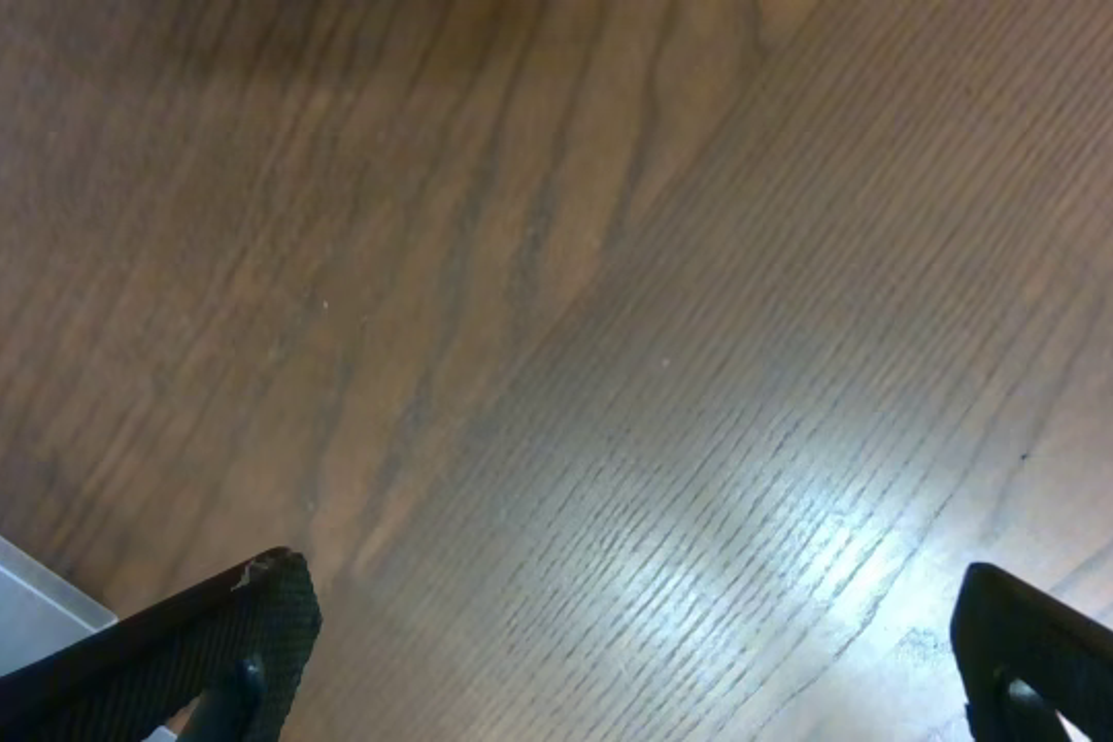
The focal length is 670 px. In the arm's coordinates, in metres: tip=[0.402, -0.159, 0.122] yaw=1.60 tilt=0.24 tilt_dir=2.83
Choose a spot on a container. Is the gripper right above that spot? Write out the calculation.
Container: at (13, 588)
Where the gripper would land: (594, 393)
Offset right in the image ≈ -0.197 m
Offset up in the image ≈ -0.067 m
Image right, in the arm's axes = (cos(yaw), sin(yaw)) = (cos(1.60), sin(1.60)) = (-0.029, 1.000)
Image up, in the arm's axes = (-sin(yaw), cos(yaw)) = (-1.000, -0.029)
Move = offset right × image right + offset up × image up = -0.197 × (-0.029, 1.000) + (-0.067) × (-1.000, -0.029) = (0.073, -0.195) m
New position = tip + move = (0.402, -0.159) + (0.073, -0.195) = (0.475, -0.354) m
Distance to move = √(0.073² + (-0.195)²) = 0.208 m
Lined up (within 0.02 m)? 0.208 ≥ 0.02, so no
